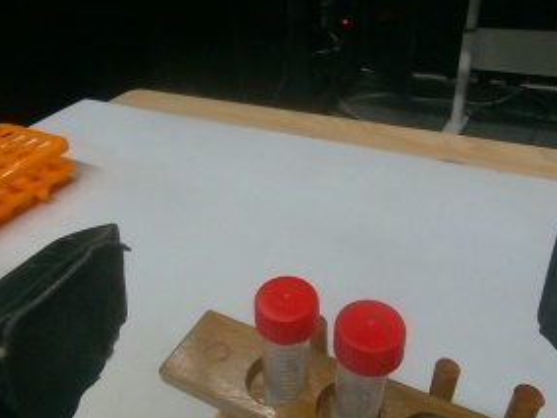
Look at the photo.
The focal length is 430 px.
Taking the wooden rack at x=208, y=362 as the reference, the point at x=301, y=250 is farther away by 7 inches.
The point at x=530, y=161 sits 17 inches from the camera.
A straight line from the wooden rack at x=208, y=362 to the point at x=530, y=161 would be 16 inches long.
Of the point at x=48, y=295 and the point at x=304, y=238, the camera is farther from the point at x=304, y=238.
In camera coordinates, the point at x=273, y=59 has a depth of 63 inches.
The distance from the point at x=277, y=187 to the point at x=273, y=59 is 51 inches.
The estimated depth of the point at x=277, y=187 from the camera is 17 inches.
